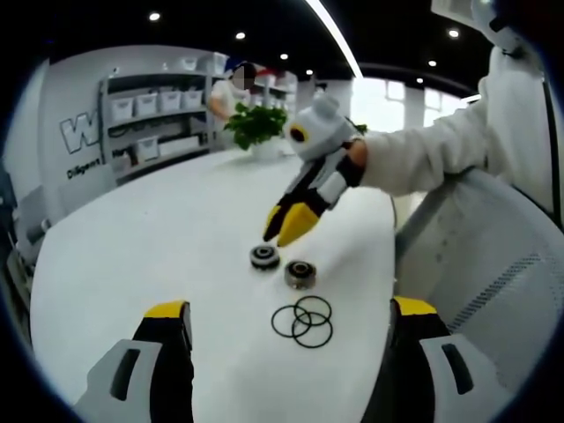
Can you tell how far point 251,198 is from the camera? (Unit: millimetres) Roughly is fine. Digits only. 484
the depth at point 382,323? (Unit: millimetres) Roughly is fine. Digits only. 171
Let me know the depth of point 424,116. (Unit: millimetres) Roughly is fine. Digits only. 3488
